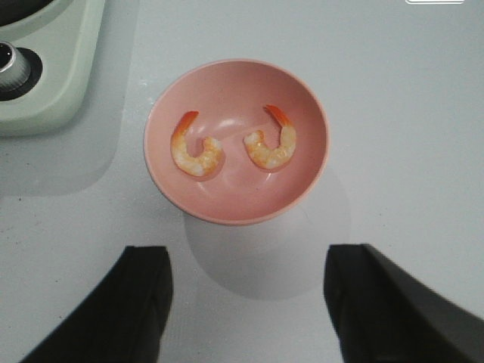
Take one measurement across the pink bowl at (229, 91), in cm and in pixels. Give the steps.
Real size ≈ 13.4 cm
Opposite edges: (144, 137), (327, 146)
Size in the image = √((327 − 144)² + (146 − 137)²) = 183 px
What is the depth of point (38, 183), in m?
0.327
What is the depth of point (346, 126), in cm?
34.0
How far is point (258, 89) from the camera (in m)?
0.314
